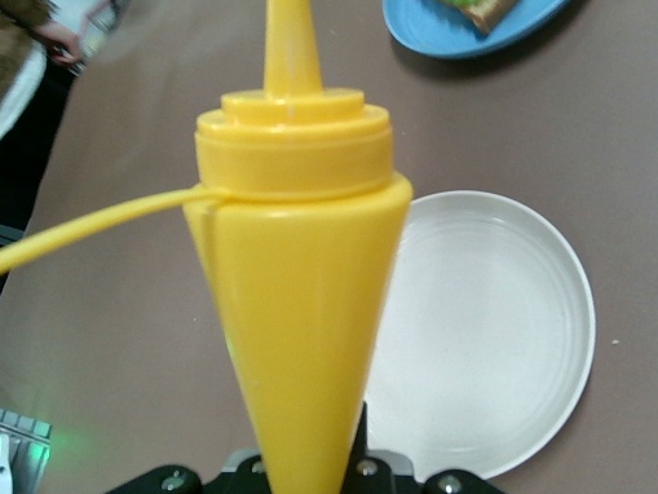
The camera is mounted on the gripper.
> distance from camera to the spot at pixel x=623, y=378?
0.280 metres.
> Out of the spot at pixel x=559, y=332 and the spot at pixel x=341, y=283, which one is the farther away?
The spot at pixel x=559, y=332.
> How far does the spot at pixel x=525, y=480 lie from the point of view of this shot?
0.294 metres.
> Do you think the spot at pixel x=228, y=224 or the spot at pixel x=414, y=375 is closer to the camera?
The spot at pixel x=228, y=224.
